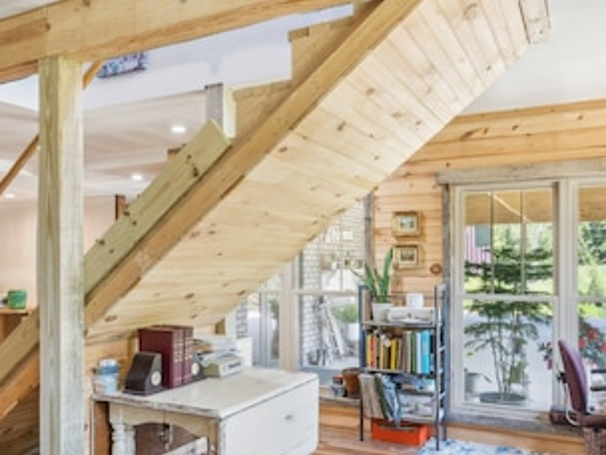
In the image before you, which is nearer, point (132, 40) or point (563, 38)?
point (132, 40)

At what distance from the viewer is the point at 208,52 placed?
341cm

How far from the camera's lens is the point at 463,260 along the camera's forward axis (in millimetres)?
4806

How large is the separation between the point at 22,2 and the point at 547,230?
149 inches

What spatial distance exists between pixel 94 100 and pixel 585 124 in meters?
3.41

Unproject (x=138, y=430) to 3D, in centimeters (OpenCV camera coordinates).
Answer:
(-81, 99, 285)

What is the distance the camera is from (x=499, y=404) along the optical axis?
4.63 meters

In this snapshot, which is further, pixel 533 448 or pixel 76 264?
pixel 533 448

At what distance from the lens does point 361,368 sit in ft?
14.7

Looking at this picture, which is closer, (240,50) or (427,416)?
(240,50)

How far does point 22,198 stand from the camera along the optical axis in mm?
8770

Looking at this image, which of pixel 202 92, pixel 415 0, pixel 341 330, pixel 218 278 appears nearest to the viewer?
pixel 415 0

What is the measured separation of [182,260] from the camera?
2569 mm

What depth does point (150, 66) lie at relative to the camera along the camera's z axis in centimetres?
368

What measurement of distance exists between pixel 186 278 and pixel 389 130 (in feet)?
3.73

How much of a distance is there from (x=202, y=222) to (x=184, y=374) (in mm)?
877

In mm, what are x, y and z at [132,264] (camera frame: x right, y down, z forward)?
(-716, 157, 2483)

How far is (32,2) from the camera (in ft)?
8.17

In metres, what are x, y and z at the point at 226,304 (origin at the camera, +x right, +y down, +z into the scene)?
(-0.45, 0.45, 3.49)

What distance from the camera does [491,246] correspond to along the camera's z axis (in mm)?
4794

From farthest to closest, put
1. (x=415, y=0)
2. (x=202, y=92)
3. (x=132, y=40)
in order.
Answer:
(x=202, y=92) > (x=132, y=40) > (x=415, y=0)

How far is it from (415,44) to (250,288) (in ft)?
5.70

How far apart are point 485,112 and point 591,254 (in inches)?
51.1
